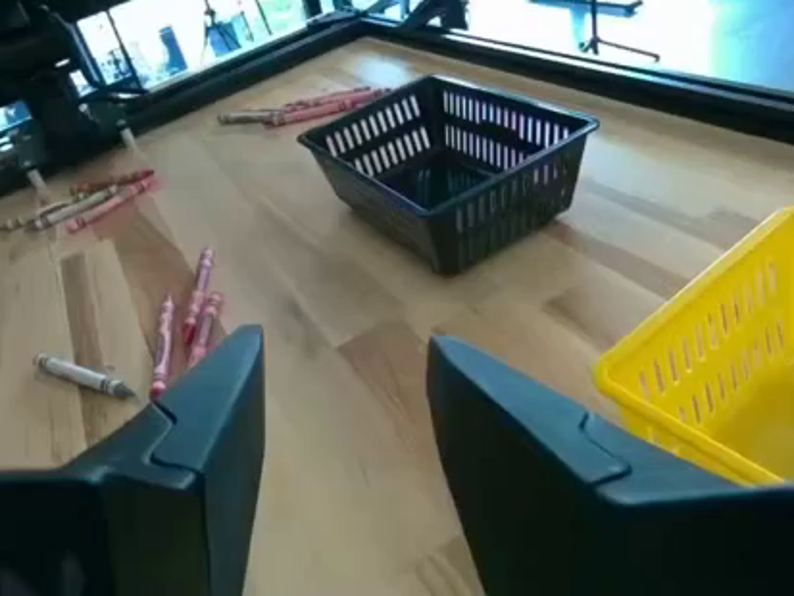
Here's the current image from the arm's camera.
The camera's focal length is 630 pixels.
To find the pink crayon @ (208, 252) in a copy of this photo rotated 180 degrees, should you look on the left or right? Format: JSON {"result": "right"}
Splitting the image down the middle and listing items per half, on which half's list, left or right, does the pink crayon appear? Format: JSON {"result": "left"}
